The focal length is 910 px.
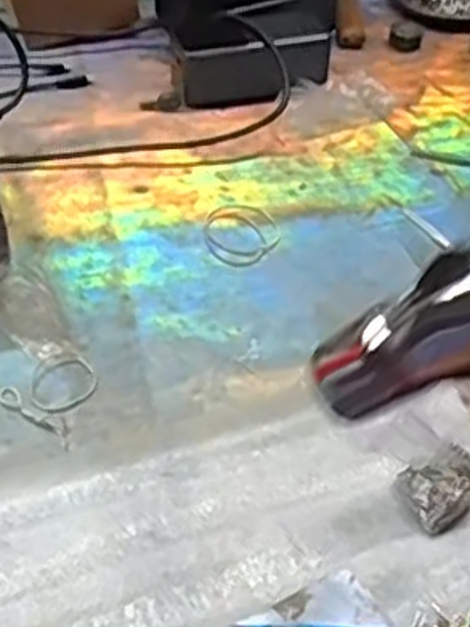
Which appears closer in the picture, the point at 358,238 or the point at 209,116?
the point at 358,238

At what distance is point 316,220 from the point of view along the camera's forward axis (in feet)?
2.15

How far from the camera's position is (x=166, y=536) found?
0.46 m

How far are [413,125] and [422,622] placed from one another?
0.43 metres

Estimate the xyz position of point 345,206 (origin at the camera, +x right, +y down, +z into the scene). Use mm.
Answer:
(82, -79, 669)

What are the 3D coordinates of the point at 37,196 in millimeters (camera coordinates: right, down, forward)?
(-141, -84, 660)

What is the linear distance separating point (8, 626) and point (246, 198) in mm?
356

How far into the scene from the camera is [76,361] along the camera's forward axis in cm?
54.7

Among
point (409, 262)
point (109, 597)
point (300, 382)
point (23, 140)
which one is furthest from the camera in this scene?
point (23, 140)

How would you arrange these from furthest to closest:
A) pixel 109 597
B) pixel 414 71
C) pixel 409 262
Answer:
pixel 414 71 → pixel 409 262 → pixel 109 597

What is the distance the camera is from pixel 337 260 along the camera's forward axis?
0.63 metres

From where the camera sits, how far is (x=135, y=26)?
0.83 metres

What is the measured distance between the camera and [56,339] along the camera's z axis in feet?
1.82

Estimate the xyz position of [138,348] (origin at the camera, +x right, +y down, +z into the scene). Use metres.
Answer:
(-0.059, 0.022, 0.559)

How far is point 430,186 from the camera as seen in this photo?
68.3 cm

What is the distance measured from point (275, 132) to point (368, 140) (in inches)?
2.93

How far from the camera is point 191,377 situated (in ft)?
1.79

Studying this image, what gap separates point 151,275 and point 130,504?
0.18m

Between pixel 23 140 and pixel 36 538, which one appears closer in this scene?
pixel 36 538

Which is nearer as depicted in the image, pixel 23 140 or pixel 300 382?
pixel 300 382

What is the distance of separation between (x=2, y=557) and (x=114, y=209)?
0.28m

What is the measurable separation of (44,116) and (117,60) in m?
0.10

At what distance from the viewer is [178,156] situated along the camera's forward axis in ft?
2.27
